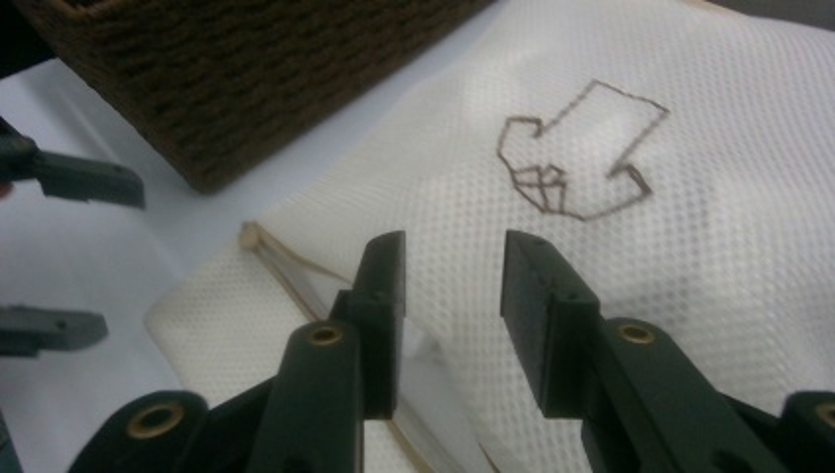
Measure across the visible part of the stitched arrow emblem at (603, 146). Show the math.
Physical span: about 6.6 cm
Endpoints: (513, 187), (664, 119)
Apparent span = sqrt((664 - 513)^2 + (187 - 119)^2) = 166 px
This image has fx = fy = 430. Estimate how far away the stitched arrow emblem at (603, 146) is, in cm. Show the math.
Depth = focal length * physical span / apparent span = 430 * 6.6 / 166 = 17.1 cm
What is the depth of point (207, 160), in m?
0.268
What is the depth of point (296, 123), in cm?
29.7
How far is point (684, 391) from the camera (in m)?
0.055
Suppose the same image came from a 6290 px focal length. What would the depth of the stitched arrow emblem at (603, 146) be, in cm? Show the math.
Depth = focal length * physical span / apparent span = 6290 * 6.6 / 166 = 250.1 cm
